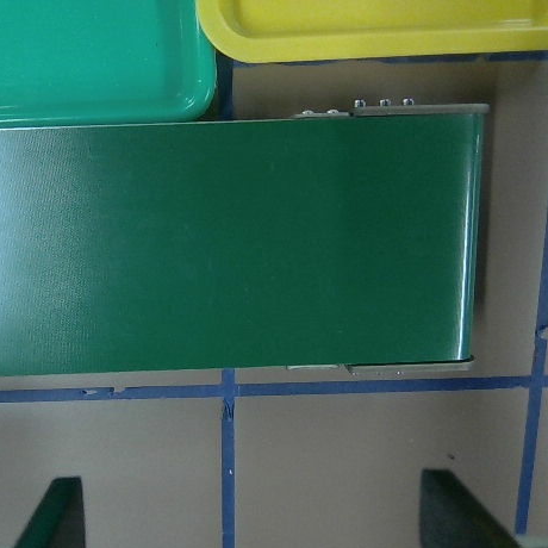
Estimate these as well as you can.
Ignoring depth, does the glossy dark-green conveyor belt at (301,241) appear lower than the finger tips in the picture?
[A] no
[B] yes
[A] no
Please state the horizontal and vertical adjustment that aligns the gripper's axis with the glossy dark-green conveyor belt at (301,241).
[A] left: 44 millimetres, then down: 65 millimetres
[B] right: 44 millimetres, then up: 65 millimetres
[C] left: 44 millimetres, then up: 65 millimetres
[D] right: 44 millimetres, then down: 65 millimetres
[B] right: 44 millimetres, then up: 65 millimetres
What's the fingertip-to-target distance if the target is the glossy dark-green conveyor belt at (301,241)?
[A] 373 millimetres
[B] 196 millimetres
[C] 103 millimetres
[B] 196 millimetres
